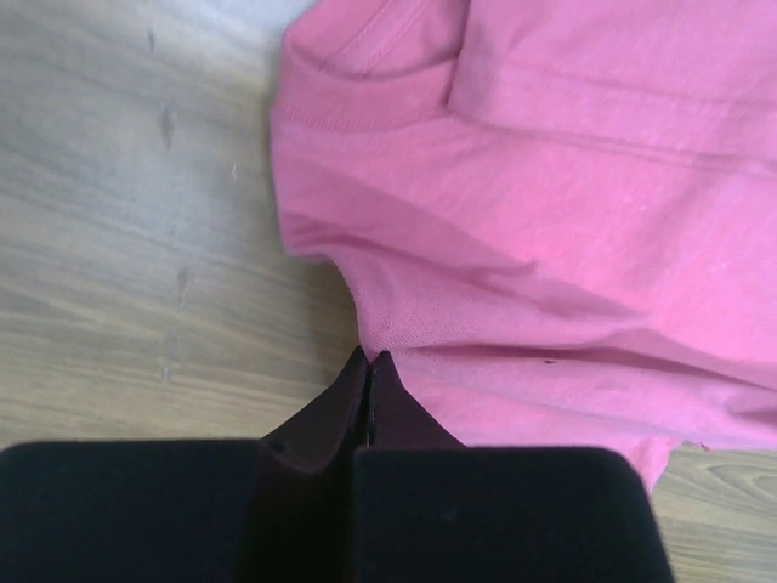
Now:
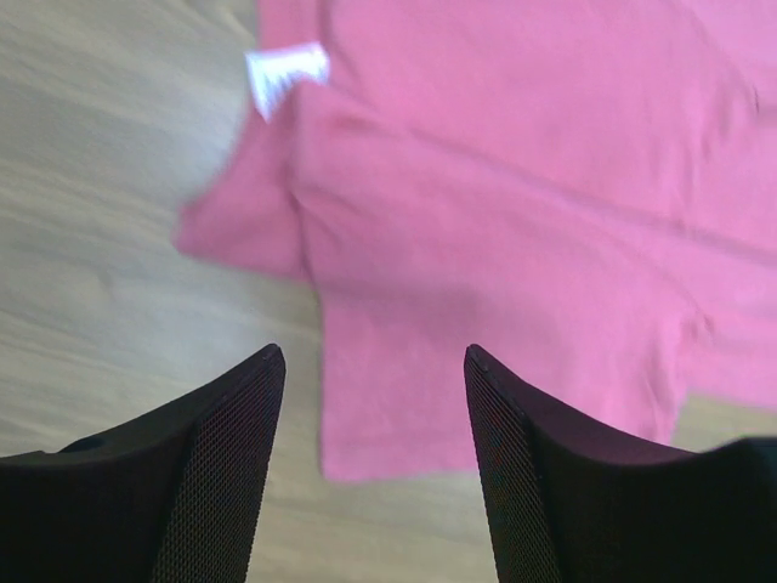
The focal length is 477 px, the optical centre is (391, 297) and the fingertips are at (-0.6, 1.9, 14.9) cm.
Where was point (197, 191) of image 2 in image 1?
[288, 24]
